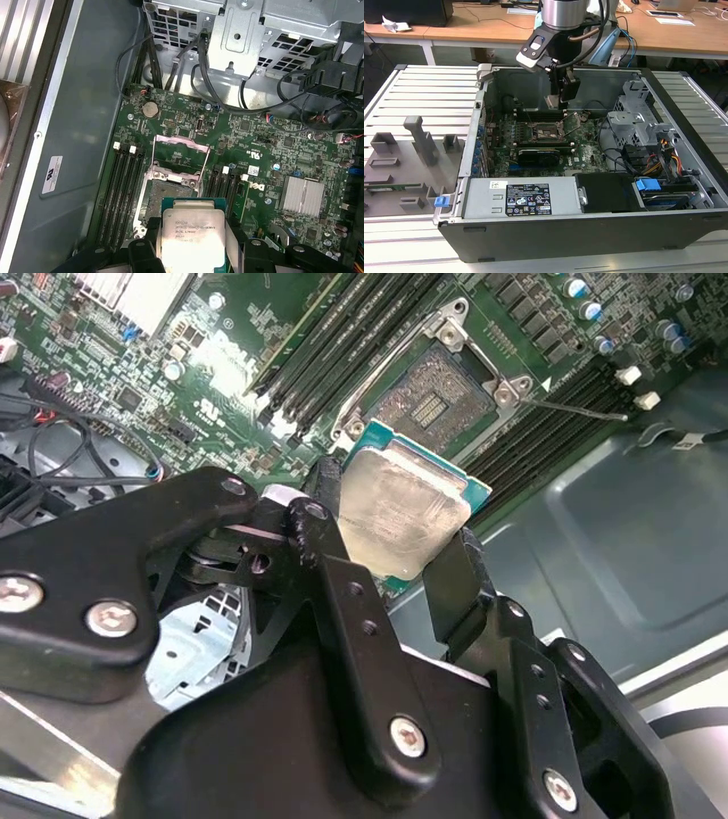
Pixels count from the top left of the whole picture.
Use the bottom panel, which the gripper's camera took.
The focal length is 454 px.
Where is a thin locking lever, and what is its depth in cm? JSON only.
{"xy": [581, 412], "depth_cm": 25.4}
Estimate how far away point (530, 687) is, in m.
0.087
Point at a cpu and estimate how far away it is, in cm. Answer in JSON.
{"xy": [401, 510], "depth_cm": 14.4}
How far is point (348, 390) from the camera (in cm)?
25.2
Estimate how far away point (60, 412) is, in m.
0.256
